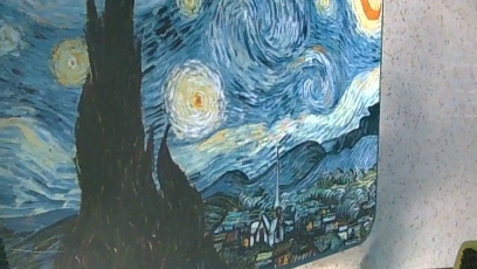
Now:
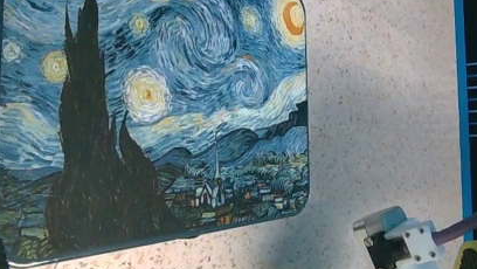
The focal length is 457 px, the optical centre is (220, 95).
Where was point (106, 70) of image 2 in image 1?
[144, 67]
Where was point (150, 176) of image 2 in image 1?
[195, 211]
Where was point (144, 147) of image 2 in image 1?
[189, 174]
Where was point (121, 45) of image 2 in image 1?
[164, 30]
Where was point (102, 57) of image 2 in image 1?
[138, 48]
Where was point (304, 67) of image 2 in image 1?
[379, 60]
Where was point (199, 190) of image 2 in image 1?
[255, 224]
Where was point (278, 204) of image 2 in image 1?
[343, 233]
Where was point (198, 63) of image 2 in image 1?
[260, 57]
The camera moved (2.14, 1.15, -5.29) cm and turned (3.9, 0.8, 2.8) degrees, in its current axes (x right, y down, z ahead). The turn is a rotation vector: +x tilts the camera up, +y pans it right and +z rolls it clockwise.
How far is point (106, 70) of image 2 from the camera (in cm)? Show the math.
Same point in image 1: (144, 67)
Lens distortion: small
Without the rotation = (144, 67) rotated by (-3.9, -0.8, -2.8) degrees = (137, 102)
Disparity in y = 102 − 70 = 32 px
Pixels from centre = 102 − 95 = 7 px
Depth = (focal length × move down − pixels from centre × move ahead) ÷ disparity = (457 × 1.15 − 7 × (-5.29)) ÷ 32 = (525.55 − (-37.03)) ÷ 32 = 562.58 ÷ 32 = 17.6 cm
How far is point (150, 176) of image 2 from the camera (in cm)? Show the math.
Same point in image 1: (195, 211)
Lens distortion: small
Without the rotation = (195, 211) rotated by (-3.9, -0.8, -2.8) degrees = (195, 246)
Disparity in y = 246 − 176 = 70 px
Pixels from centre = 246 − 95 = 151 px
Depth = (focal length × move down − pixels from centre × move ahead) ÷ disparity = (457 × 1.15 − 151 × (-5.29)) ÷ 70 = (525.55 − (-798.79)) ÷ 70 = 1324.34 ÷ 70 = 18.9 cm
